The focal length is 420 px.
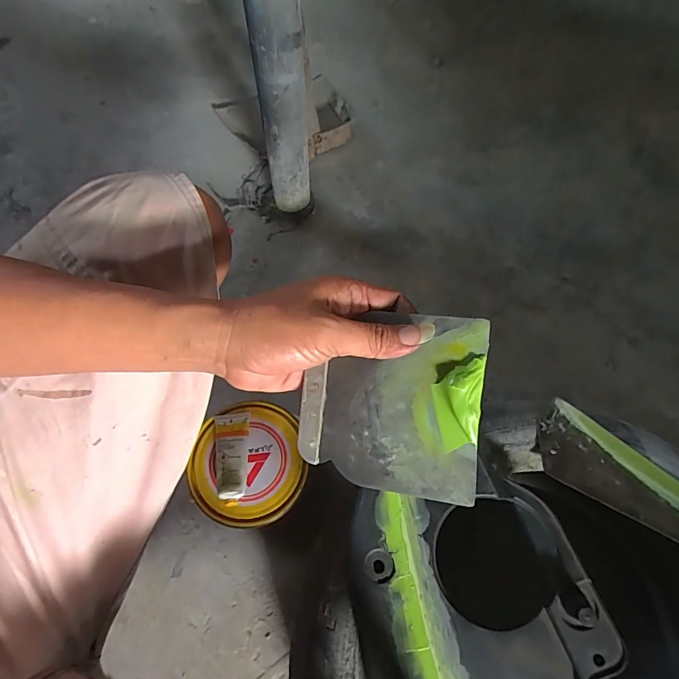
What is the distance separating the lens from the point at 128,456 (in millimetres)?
358

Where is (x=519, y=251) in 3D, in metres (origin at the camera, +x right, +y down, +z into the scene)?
(0.353, -0.173, 0.821)

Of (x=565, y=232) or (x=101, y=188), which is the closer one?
(x=101, y=188)

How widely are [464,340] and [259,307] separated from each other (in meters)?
0.133

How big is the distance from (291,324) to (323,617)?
324 millimetres

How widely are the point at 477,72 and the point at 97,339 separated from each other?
1243mm

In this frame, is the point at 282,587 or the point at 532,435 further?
the point at 282,587

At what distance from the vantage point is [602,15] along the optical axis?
44.24 inches

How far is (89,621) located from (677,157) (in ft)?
4.318

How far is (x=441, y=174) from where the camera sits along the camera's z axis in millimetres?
939

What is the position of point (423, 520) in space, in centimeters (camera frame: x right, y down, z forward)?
(8.9, 19.1, 44.1)

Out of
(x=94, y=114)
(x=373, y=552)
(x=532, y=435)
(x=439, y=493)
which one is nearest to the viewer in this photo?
(x=439, y=493)

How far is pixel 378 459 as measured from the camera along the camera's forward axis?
0.281 m

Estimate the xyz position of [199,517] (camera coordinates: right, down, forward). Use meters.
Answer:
(-0.211, 0.270, 0.634)

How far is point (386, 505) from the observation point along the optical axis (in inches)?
17.04

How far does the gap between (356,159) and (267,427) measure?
662mm

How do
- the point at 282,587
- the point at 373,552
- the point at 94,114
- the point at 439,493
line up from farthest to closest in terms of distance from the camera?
1. the point at 94,114
2. the point at 282,587
3. the point at 373,552
4. the point at 439,493

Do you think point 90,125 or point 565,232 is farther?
point 90,125

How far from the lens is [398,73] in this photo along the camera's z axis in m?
1.026

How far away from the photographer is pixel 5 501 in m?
0.320

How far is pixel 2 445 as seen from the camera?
1.046ft

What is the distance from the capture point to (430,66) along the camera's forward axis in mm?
1077

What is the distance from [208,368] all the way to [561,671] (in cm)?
43.0
